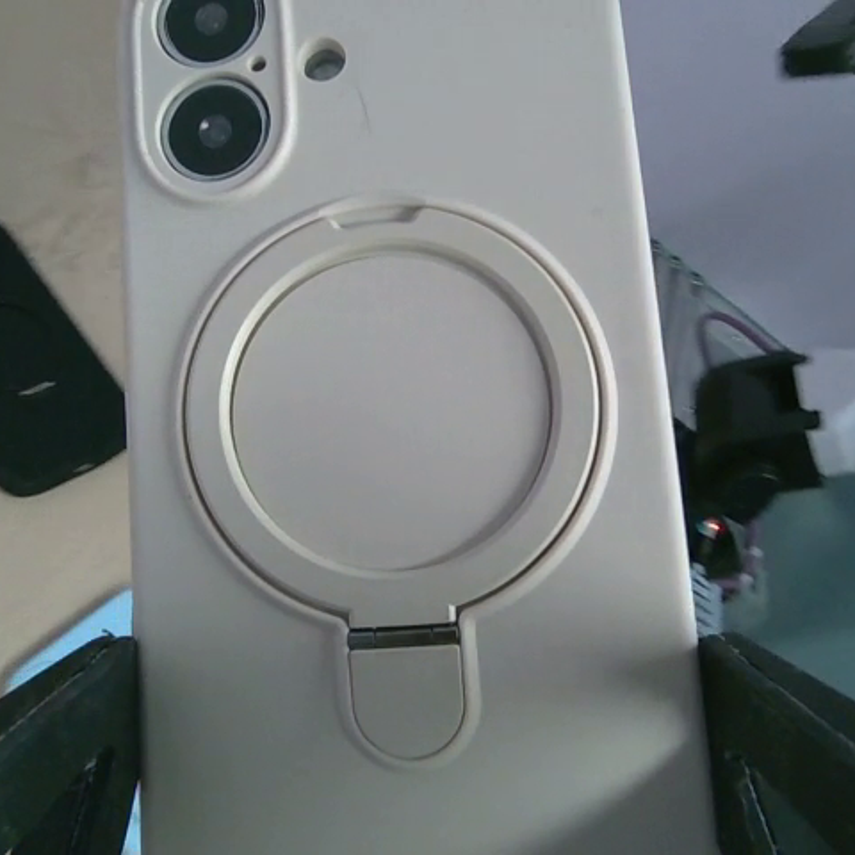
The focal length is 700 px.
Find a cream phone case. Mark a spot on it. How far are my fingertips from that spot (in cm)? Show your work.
Where the fingertips would meet: at (416, 676), depth ~ 9.5 cm
Cream phone case: at (414, 606), depth ~ 8.8 cm
Ahead = object depth - fingertip depth = 8.8 - 9.5 = -0.7 cm
Right of the fingertips ~ 0.0 cm
Down from the fingertips ~ -1.1 cm
Straight-line distance = sqrt(ahead**2 + right**2 + down**2) = sqrt((-0.7)**2 + 0.0**2 + (-1.1)**2) = 1.3 cm
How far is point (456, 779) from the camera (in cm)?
8.7
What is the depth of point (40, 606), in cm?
30.8
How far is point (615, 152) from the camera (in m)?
0.094
